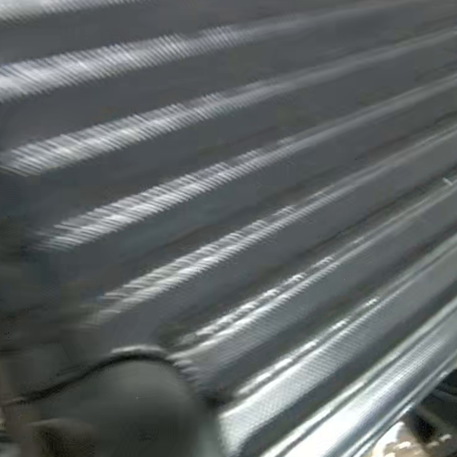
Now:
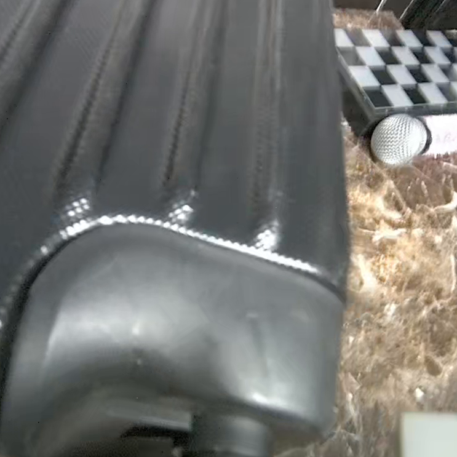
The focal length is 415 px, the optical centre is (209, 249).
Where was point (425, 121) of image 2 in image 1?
hidden
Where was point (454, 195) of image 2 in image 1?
hidden
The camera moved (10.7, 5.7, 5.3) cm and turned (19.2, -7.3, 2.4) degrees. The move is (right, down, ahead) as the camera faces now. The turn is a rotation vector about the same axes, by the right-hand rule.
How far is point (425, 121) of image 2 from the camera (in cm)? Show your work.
Match in image 1: hidden, so can't triangulate
Estimated depth ~ 46.1 cm
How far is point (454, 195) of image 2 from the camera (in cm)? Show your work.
Match in image 1: hidden, so can't triangulate
Estimated depth ~ 48.3 cm
